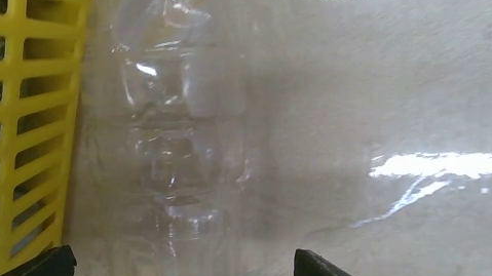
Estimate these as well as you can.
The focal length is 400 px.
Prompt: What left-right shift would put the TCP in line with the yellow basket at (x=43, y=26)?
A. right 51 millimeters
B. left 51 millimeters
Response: B

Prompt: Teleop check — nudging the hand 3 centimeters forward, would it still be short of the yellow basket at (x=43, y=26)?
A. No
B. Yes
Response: B

